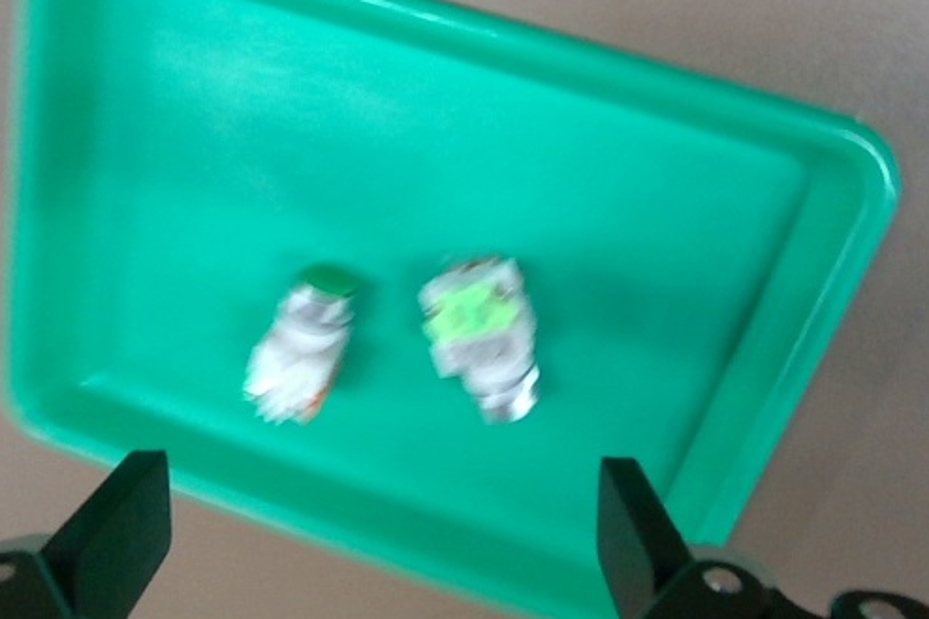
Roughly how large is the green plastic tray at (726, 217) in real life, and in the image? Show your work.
True size ≈ 33.7 cm
Opposite edges: (11, 174), (799, 400)
Size in the image = sqrt((799 - 11)^2 + (400 - 174)^2) = 820 px
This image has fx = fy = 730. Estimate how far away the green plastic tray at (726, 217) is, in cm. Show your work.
Distance = focal length * true size / size in the image = 730 * 33.7 / 820 = 30.0 cm
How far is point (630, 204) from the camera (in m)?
0.295
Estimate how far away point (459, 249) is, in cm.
31.5
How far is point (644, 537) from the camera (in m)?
0.119
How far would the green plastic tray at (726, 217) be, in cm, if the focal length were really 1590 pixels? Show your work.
Distance = focal length * true size / size in the image = 1590 * 33.7 / 820 = 65.3 cm
